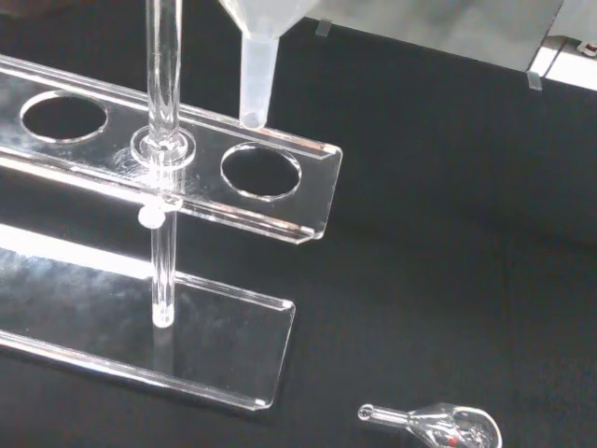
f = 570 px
Measured point to point, the upright rod @ [160, 140] and the funnel stand @ [262, 172] are 0.282 meters apart.
Measured point to point, point [120, 293] and point [202, 30] are 0.421 meters apart.
Measured point to point, point [146, 343] and point [173, 245] are 0.104 meters apart.
Measured point to point, point [474, 376] and point [226, 52] are 0.486 meters apart.
Relative to the camera, point [474, 376] sits at a depth of 0.470 meters.
From the viewpoint of this photo, the upright rod @ [160, 140] is 0.313 meters away.
Measured from the camera, the funnel stand @ [262, 172] is 0.592 meters away.
Out of point [173, 245] and point [120, 293], the one further from the camera is point [120, 293].
